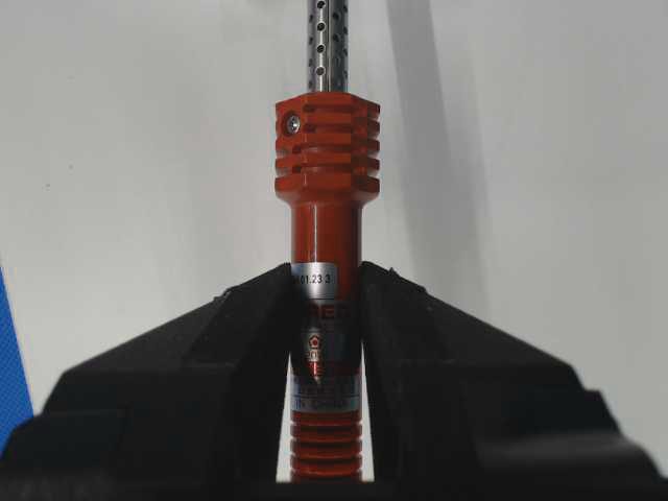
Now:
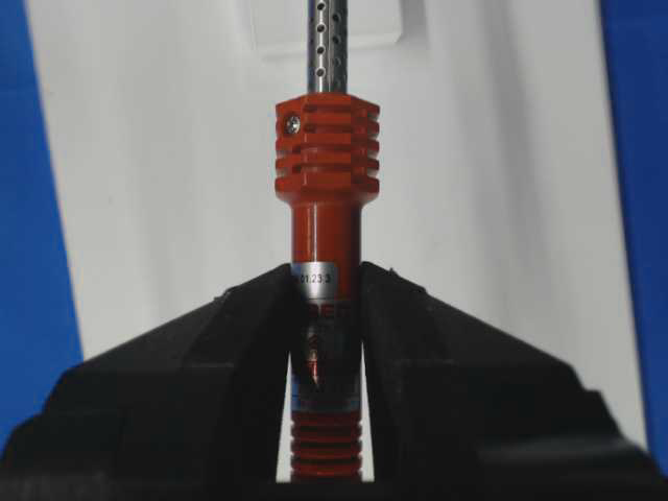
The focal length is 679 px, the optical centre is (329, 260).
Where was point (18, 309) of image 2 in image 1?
out of view
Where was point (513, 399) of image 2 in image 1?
on the gripper
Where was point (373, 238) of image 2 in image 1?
[382, 231]
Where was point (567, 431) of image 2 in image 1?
on the gripper
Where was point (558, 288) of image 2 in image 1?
[609, 292]
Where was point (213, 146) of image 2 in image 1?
[179, 115]
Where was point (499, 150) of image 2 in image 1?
[546, 120]
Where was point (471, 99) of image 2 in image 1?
[513, 52]
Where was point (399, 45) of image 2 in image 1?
out of view
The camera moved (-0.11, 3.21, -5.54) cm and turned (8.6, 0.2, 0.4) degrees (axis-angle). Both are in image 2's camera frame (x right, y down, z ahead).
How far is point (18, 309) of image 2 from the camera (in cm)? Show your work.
Match in image 1: out of view, so can't triangulate
Depth by eye ≈ 27.1 cm
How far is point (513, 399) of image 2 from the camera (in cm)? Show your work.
Match in image 1: it moves with the camera, so can't triangulate
Depth by eye ≈ 7.8 cm
